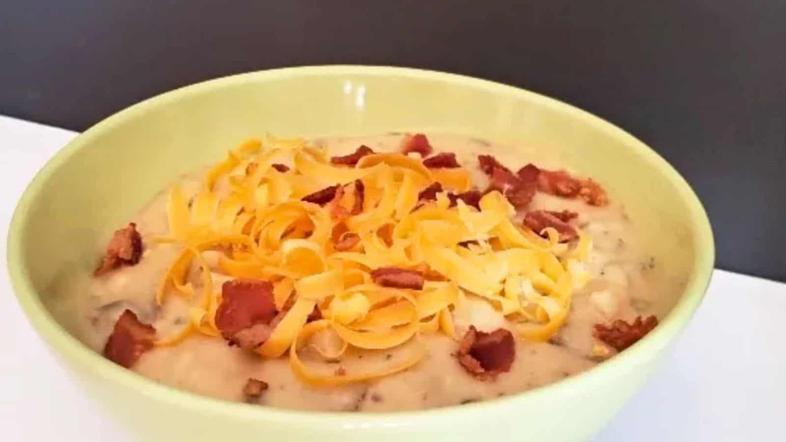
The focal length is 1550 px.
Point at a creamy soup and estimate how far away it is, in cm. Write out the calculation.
Pixel: (342, 317)
Edges: (54, 299), (682, 275)
Size in the image = √((682 − 54)² + (299 − 275)²) = 628 px
Real size ≈ 13.8 cm
Depth = focal length × real size ÷ size in the image = 1550 × 13.8 ÷ 628 = 34.1 cm
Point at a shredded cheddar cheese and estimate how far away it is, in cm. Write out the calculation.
Pixel: (386, 240)
Edges: (159, 240), (587, 278)
Size in the image = √((587 − 159)² + (278 − 240)²) = 430 px
Real size ≈ 9.6 cm
Depth = focal length × real size ÷ size in the image = 1550 × 9.6 ÷ 430 = 34.6 cm
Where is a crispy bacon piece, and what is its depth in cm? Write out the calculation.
Pixel: (568, 185)
Edges: (519, 171), (607, 198)
Size in the image = √((607 − 519)² + (198 − 171)²) = 92 px
Real size ≈ 2.3 cm
Depth = focal length × real size ÷ size in the image = 1550 × 2.3 ÷ 92 = 38.7 cm
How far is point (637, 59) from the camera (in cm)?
41.8
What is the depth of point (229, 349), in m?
0.327
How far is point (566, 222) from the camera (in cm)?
37.6
